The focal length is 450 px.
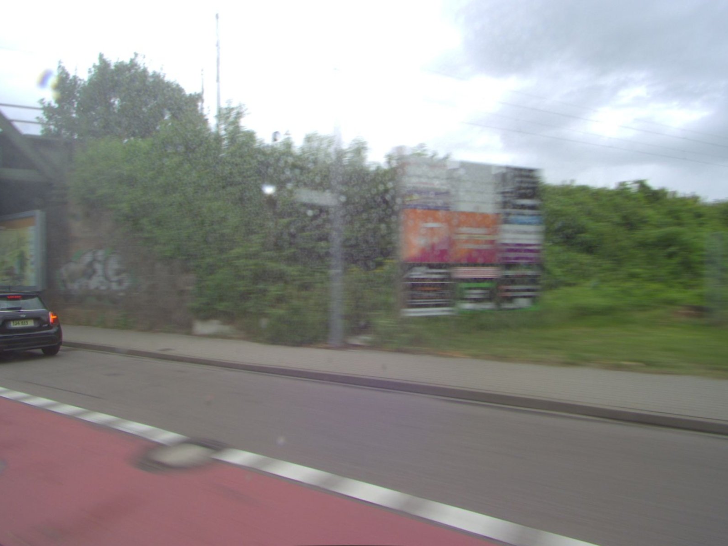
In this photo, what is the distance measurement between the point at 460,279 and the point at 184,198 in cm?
946

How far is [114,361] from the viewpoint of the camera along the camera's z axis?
8.88 metres

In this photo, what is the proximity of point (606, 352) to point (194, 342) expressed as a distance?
344 inches

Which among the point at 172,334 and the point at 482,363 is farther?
the point at 172,334

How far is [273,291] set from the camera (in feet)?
36.6

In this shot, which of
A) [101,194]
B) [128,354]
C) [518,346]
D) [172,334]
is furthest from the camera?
[101,194]

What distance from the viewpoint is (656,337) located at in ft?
31.2

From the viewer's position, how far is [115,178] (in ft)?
49.5

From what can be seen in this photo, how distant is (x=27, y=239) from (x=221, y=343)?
11.1 metres

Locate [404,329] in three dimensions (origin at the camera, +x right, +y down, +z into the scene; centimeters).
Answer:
(85, 117, 960)

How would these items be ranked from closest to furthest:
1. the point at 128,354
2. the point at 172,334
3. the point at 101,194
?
1. the point at 128,354
2. the point at 172,334
3. the point at 101,194

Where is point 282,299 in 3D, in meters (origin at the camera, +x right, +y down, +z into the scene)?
(-2.10, 0.65, 11.33)

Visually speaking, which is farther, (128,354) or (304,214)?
(304,214)

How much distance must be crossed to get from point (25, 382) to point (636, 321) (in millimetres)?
12992

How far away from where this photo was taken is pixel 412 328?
9.70 meters

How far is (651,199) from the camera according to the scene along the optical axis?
2786cm

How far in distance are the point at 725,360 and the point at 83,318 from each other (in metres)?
16.9

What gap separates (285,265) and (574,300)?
7992mm

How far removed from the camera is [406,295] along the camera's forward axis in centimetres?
970

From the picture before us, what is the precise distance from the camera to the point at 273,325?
10290mm

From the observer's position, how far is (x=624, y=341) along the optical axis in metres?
9.02

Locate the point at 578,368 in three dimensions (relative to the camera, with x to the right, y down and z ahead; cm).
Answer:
(343, 148, 730)

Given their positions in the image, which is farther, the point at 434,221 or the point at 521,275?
the point at 521,275
